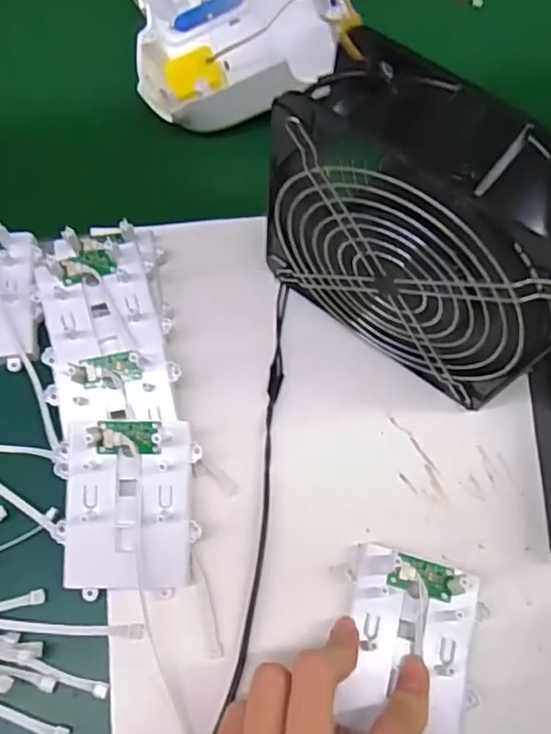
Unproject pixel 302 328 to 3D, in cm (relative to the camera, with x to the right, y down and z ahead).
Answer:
(1.6, -2.4, 37.1)

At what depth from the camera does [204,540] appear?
0.319 meters

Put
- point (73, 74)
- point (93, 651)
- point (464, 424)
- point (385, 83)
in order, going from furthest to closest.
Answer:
point (73, 74) → point (464, 424) → point (93, 651) → point (385, 83)

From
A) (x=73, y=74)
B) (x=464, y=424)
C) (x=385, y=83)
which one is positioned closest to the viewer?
(x=385, y=83)

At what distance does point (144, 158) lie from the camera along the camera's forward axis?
69.1 cm

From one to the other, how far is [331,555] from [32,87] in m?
0.536

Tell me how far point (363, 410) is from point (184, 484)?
0.111 metres

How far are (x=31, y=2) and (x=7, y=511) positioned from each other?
0.503 meters

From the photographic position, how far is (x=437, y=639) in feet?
0.981

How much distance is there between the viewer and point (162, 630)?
0.991ft

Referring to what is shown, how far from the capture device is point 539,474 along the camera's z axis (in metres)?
0.340

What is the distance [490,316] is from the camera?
0.878 feet

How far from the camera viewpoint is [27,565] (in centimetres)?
30.9

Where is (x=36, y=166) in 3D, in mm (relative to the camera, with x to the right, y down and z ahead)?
(-247, -207, 624)

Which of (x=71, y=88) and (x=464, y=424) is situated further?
(x=71, y=88)

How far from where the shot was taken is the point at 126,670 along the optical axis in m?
0.295

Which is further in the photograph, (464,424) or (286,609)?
(464,424)

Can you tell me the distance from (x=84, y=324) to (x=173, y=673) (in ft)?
0.600

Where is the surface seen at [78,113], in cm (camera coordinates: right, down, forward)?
(-20.8, -26.7, 63.7)

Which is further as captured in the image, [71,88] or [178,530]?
[71,88]

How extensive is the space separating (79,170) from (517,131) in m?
0.534

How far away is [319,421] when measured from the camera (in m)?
0.348

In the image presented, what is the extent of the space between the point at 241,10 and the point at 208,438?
0.317 m
